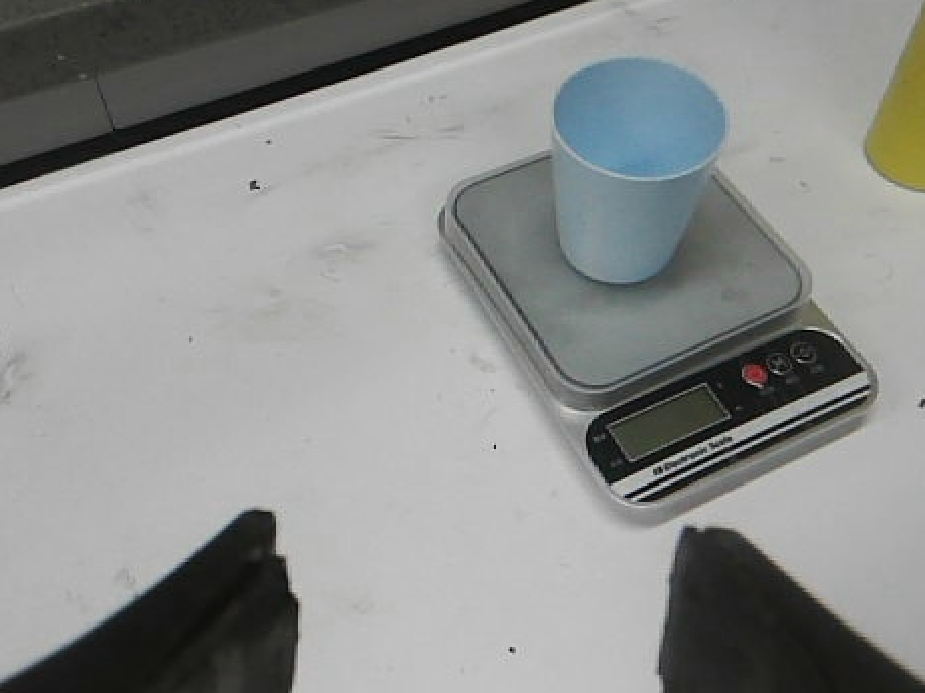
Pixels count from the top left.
<question>What are the coordinates, in m, of the cup in a camera-centered frame with axes x right, y forward, z up?</question>
<answer>0.067, 0.460, 0.108</answer>
